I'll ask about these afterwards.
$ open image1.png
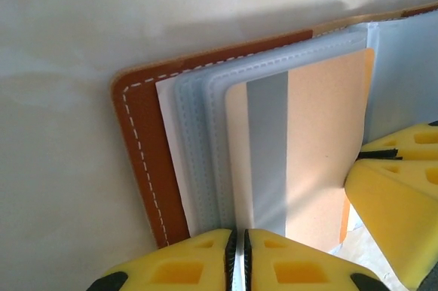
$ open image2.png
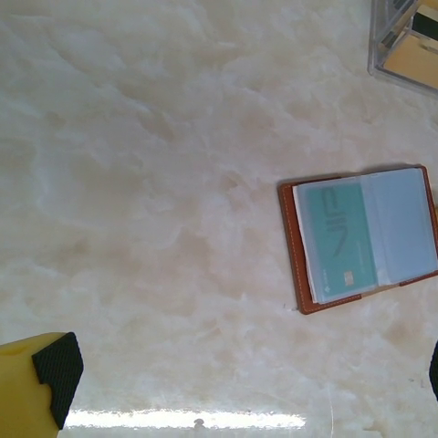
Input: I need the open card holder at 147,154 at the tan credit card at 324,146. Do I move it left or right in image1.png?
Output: right
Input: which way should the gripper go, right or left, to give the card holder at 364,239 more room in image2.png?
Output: left
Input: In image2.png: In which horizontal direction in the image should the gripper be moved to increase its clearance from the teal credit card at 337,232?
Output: left
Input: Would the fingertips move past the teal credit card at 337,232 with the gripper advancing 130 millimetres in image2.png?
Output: no
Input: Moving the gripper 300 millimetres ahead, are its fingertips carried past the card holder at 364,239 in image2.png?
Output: yes
